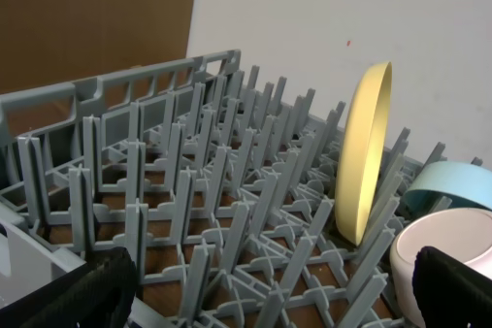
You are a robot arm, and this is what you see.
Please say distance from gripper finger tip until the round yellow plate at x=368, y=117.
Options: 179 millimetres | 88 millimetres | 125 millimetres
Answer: 179 millimetres
